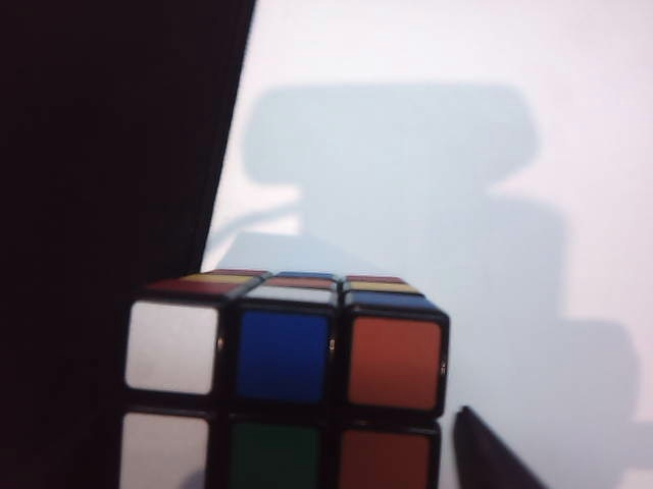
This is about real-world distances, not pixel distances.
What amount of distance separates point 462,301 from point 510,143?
0.156 feet

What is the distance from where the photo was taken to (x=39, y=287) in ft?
0.446

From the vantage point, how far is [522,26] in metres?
0.133

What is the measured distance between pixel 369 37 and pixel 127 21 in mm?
70

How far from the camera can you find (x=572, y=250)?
0.439 feet

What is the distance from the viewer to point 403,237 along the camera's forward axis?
0.444 ft

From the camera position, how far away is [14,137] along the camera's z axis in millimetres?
135

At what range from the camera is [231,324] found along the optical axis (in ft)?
0.263

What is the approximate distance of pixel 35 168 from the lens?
0.135 metres

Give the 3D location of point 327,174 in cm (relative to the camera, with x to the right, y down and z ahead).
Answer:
(-0.2, -2.0, 13.6)

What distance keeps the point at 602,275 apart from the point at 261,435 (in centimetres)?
10.7

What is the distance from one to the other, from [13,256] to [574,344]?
0.165 metres

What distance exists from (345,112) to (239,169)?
3.5 cm

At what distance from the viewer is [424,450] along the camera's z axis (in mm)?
79

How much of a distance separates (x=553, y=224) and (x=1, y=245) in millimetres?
160

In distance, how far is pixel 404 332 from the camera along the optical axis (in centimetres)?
7.9

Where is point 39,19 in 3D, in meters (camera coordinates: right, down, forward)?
(-0.085, -0.065, 0.134)

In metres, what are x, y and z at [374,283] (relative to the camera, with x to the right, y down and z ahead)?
(0.011, 0.010, 0.114)
